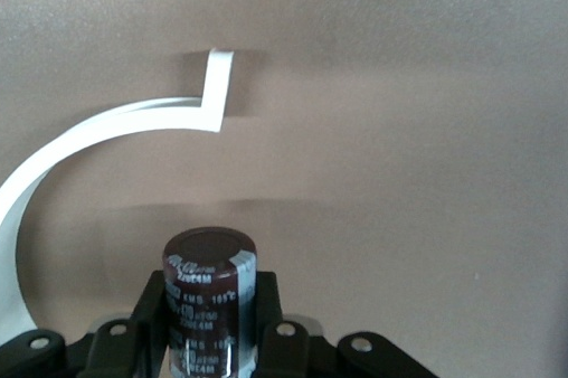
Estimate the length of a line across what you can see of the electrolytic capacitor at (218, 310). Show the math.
Real size ≈ 2.6 cm
Opposite edges: (169, 310), (254, 310)
Size in the image = 254 − 169 = 85 px
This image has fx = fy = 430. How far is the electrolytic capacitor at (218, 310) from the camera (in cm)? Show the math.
Distance = focal length × real size ÷ size in the image = 430 × 2.6 ÷ 85 = 13.2 cm
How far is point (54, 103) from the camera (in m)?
0.163
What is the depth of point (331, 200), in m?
0.177
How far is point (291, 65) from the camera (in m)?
0.159
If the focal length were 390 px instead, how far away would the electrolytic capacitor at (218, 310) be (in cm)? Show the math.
Distance = focal length × real size ÷ size in the image = 390 × 2.6 ÷ 85 = 11.9 cm
